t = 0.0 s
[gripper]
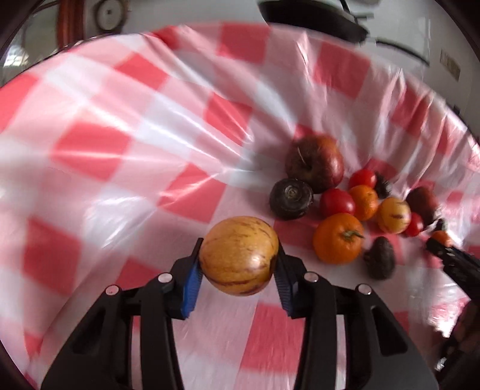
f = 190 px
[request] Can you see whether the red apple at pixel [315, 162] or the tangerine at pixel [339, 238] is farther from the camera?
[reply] The red apple
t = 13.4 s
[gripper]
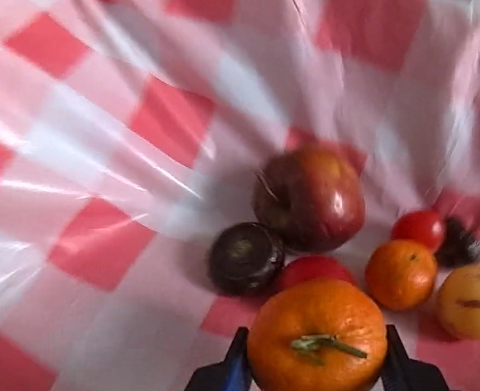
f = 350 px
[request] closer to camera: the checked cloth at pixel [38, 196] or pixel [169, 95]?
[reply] The checked cloth at pixel [38, 196]
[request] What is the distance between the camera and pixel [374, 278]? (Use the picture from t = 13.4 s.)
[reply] 17.3 cm
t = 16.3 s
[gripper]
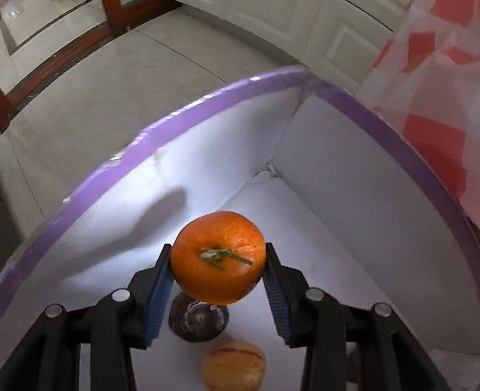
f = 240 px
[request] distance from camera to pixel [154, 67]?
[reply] 82.5 cm
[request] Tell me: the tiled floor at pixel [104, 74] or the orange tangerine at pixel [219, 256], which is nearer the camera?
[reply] The orange tangerine
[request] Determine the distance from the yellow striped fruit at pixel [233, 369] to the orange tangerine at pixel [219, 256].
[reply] 9.7 cm
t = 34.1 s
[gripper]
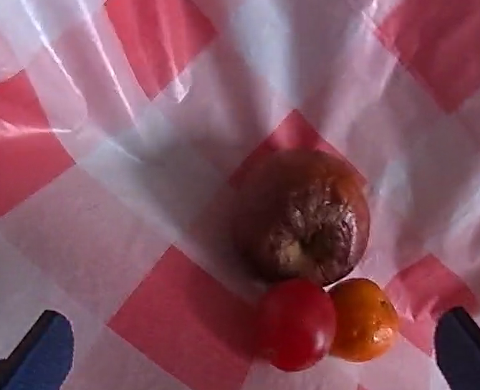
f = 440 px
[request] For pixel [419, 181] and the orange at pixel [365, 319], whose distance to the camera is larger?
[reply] Pixel [419, 181]
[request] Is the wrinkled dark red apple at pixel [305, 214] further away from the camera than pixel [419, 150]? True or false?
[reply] False
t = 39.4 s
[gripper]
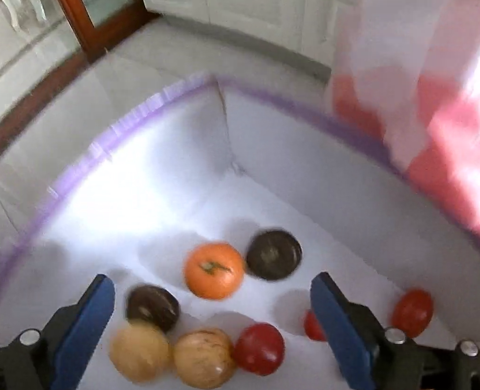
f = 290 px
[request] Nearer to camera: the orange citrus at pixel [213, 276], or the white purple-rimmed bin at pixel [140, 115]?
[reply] The white purple-rimmed bin
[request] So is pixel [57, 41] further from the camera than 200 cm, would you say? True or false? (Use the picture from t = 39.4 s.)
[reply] False
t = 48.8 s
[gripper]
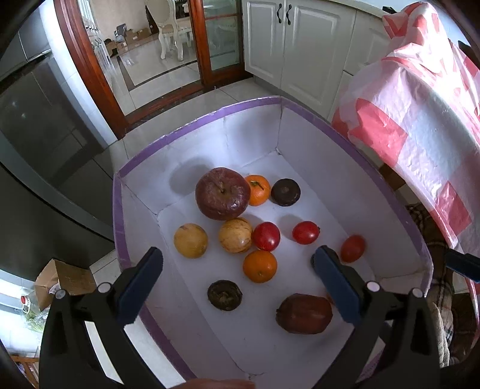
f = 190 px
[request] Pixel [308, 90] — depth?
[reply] 83.8 cm
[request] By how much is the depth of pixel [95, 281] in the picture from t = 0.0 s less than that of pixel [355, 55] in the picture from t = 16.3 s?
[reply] 49.0 cm
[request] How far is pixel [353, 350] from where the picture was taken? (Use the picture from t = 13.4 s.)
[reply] 8.5 cm
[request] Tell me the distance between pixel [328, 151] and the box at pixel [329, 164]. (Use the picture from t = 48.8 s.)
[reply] 1.8 cm
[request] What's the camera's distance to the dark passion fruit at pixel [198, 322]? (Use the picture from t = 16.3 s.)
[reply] 15.7 cm
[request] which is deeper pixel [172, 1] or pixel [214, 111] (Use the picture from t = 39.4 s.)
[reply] Pixel [172, 1]
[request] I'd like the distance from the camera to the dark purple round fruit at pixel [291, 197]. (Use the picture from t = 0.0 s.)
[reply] 16.3 cm
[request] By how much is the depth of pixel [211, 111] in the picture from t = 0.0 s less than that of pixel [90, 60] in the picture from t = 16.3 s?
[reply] 62.0 cm
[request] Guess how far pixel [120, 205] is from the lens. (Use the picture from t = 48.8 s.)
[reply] 16.2 cm
